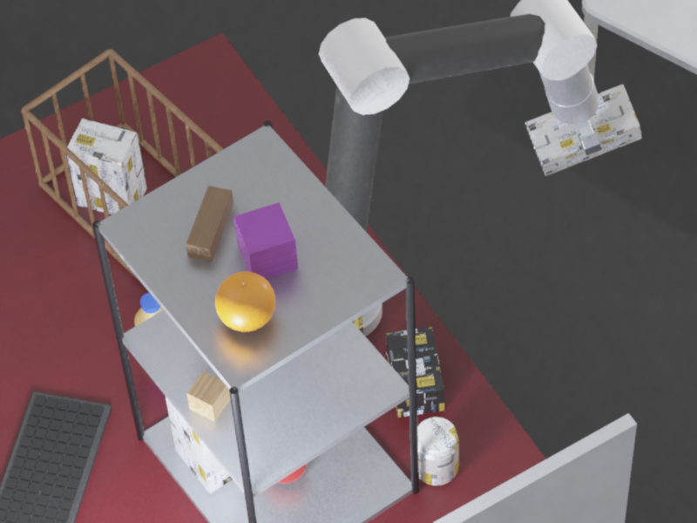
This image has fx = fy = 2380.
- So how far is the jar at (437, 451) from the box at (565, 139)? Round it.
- 54 cm
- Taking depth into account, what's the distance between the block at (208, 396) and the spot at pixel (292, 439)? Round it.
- 13 cm
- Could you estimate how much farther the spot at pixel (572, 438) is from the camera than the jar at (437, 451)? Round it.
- 106 cm
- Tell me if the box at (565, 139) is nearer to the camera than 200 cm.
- No
